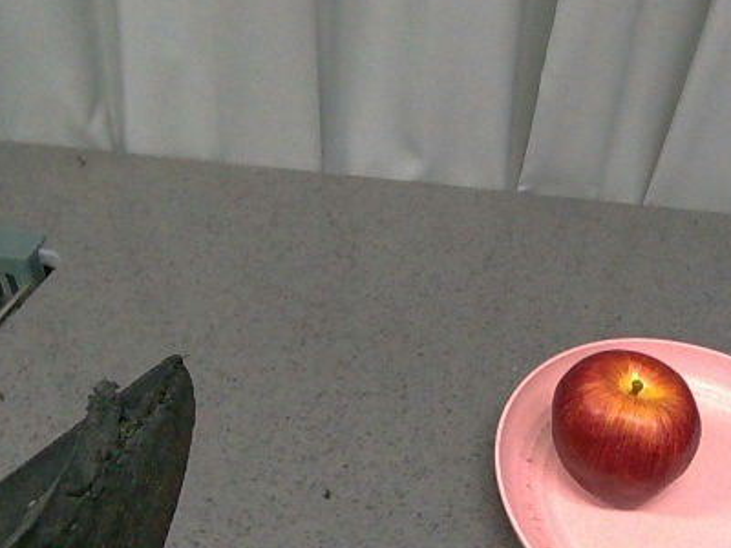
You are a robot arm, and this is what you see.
Comparing point (302, 181) with point (339, 278), the nearer to the camera is point (339, 278).
Looking at point (574, 375) and point (264, 309), the one further back is point (264, 309).
Depth comparison of point (222, 205) and point (178, 296): the farther is point (222, 205).
The distance between the camera and point (192, 291) comes out to 58.9cm.
